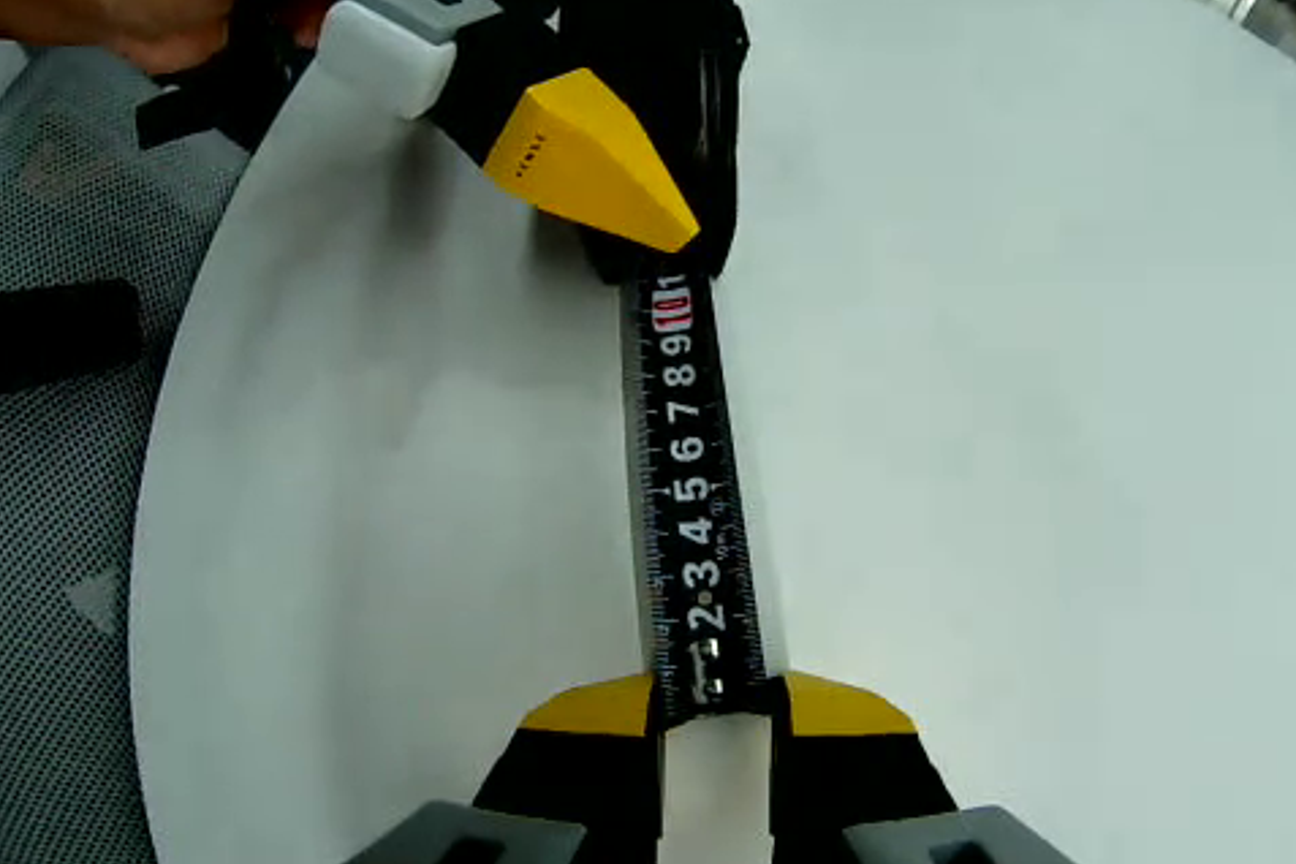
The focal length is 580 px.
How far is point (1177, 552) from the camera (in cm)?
13.6
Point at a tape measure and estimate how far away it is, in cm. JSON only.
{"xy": [707, 661], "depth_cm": 10.7}
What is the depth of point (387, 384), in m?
0.157
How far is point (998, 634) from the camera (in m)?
0.130
